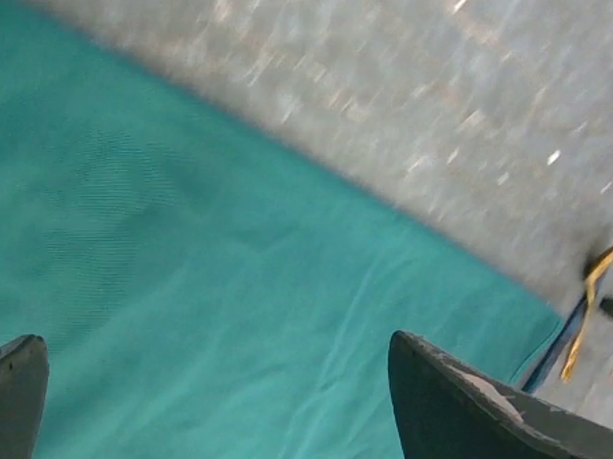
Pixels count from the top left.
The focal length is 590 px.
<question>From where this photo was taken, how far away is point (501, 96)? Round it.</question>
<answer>0.36 m.</answer>
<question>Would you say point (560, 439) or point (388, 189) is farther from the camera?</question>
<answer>Point (388, 189).</answer>
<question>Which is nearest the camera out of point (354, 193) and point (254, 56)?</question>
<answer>Point (254, 56).</answer>
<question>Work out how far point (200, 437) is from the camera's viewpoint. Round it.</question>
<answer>0.29 m.</answer>
